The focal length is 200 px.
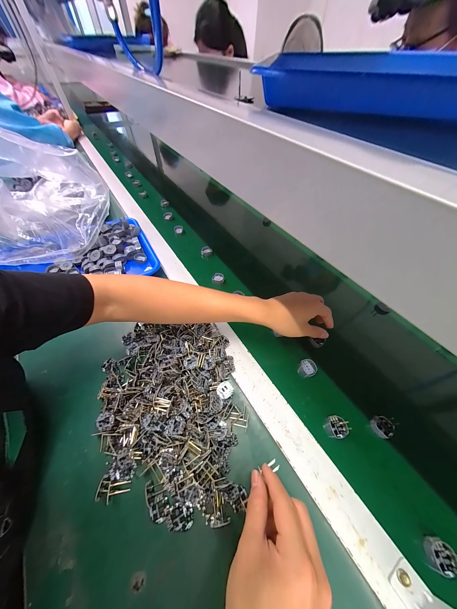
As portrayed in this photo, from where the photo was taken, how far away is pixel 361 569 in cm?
21.3

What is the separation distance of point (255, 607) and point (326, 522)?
140 mm

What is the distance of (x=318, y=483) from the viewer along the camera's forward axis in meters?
0.25

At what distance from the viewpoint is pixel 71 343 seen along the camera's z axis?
354 mm

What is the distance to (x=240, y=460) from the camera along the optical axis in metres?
0.27

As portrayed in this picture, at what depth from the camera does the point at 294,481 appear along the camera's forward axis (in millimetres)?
253

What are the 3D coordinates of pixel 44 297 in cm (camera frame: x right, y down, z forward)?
(-20.6, -0.8, 22.1)

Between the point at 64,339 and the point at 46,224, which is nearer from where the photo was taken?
the point at 64,339

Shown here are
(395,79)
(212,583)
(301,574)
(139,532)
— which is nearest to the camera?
(301,574)

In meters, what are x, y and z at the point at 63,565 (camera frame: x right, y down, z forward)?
(-0.175, 0.277, 0.210)

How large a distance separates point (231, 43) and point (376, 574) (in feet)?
5.36

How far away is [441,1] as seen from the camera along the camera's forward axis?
14.45 inches

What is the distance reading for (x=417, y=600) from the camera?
201 mm

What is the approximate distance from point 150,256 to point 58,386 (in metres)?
0.31

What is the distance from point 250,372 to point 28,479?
31.6 cm

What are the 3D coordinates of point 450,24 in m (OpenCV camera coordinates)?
(0.424, -0.535, 0.378)

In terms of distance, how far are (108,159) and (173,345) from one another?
1.08 meters

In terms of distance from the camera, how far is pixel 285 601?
0.14 metres

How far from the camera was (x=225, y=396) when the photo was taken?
29.7cm

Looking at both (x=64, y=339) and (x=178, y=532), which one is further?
(x=64, y=339)

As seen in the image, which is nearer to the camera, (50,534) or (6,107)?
(50,534)

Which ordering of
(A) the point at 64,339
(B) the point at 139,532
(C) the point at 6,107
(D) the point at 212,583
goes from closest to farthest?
(D) the point at 212,583, (B) the point at 139,532, (A) the point at 64,339, (C) the point at 6,107

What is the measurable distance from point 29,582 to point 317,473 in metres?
0.33
